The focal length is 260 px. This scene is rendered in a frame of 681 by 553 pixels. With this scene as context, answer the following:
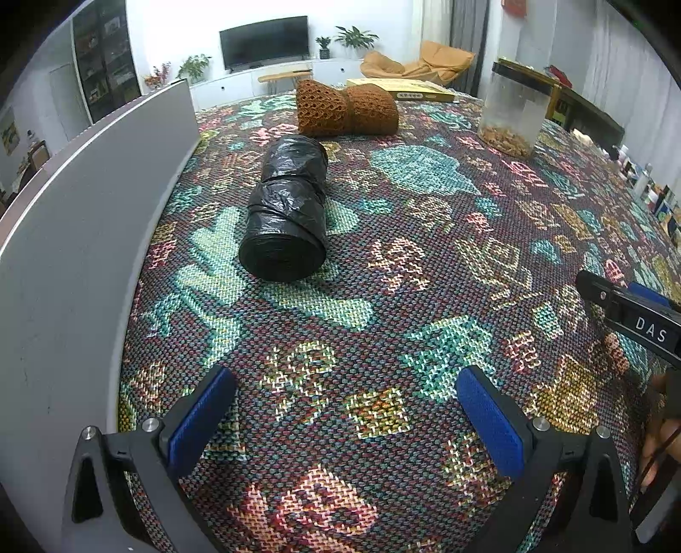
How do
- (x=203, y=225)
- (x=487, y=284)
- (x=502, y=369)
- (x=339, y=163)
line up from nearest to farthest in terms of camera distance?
(x=502, y=369) < (x=487, y=284) < (x=203, y=225) < (x=339, y=163)

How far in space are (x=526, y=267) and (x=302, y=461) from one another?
0.178 metres

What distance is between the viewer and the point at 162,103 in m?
0.159

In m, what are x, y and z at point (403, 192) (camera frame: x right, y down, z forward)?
(0.046, -0.079, 0.193)

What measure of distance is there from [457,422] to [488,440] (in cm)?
2.7

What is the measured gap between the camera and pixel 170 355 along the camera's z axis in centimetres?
11.5

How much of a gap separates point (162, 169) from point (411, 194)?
0.748 ft

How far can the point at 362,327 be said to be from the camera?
128 millimetres

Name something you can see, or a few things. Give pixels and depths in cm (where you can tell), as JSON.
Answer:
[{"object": "rolled brown knitted cloth", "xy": [344, 108], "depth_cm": 22.7}, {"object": "flat yellow box", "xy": [400, 89], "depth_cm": 36.4}, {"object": "grey panel", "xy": [85, 238]}, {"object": "patterned tablecloth", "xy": [404, 277], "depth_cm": 14.5}]

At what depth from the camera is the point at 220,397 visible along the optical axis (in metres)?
0.093

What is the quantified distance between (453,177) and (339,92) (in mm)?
160

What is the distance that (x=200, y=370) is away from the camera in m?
0.112

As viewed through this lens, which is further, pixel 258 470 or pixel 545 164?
pixel 545 164

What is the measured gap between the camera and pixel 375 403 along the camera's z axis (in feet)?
0.350

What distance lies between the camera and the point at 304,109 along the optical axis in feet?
0.749

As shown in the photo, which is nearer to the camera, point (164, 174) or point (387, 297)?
point (387, 297)

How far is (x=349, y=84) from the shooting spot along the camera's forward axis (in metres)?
0.403

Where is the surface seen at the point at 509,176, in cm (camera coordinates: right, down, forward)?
(17.8, -12.6, 22.3)
